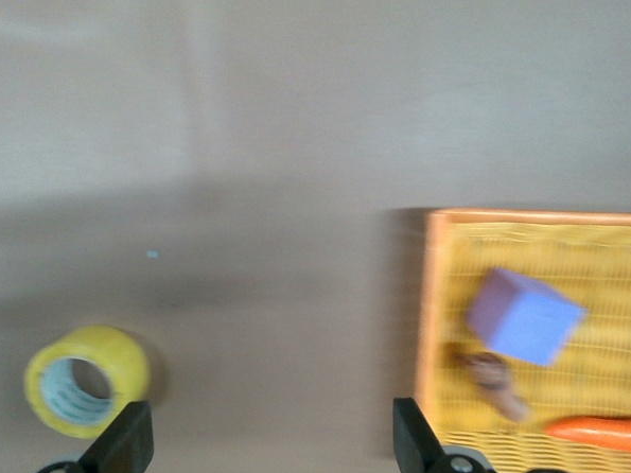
Per the wrist feed, pointing the jaws at the carrot at [596, 430] needs a move down.
In the pointing direction, the distance still to close between the jaws and the purple cube at [522, 316] is 185 millimeters.
The along-axis distance from the fingertips to the carrot at [596, 430] works out to 238 millimeters.
Measured left/right from the fingertips, the carrot at [596, 430] sits 318 millimeters to the right.
Measured sideways from the fingers, the position of the purple cube at [522, 316] is 203 millimeters to the right.
